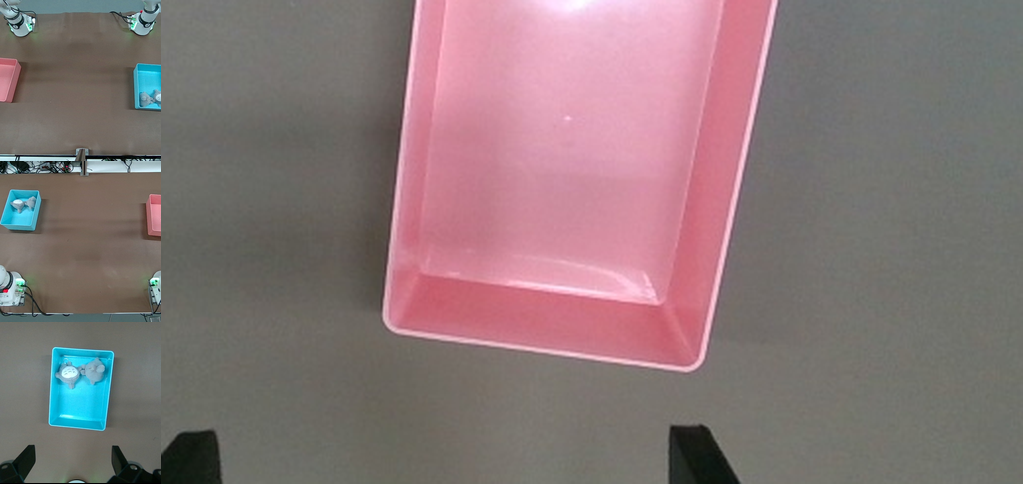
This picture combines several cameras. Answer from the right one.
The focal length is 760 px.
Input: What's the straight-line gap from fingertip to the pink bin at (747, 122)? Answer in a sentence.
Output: The Euclidean distance from the gripper fingertips to the pink bin at (747, 122) is 41.5 centimeters.
